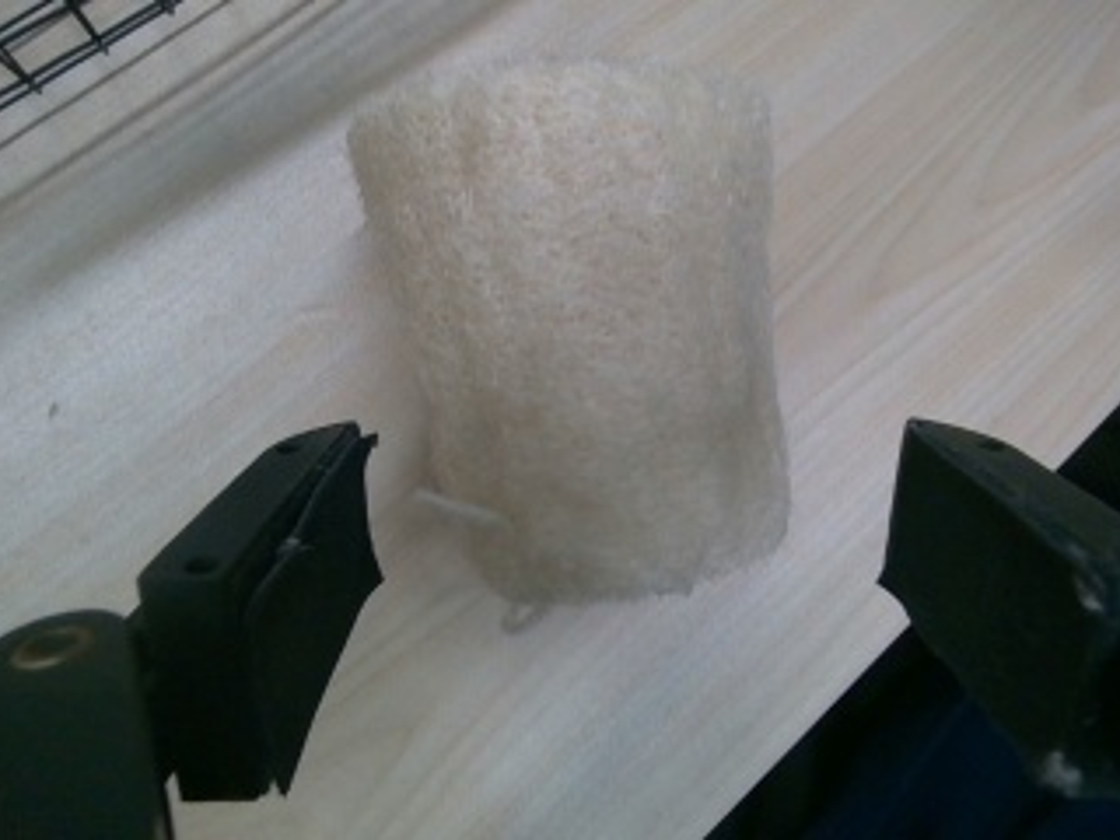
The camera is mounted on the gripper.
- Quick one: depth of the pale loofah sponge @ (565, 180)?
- 0.095 metres
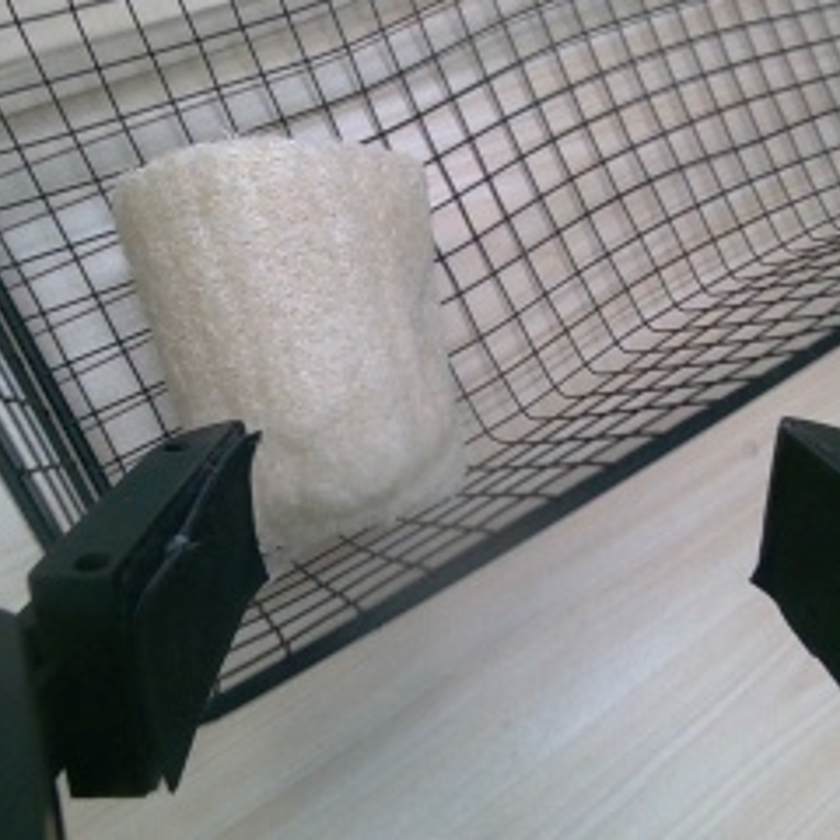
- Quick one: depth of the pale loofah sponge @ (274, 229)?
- 0.136 metres
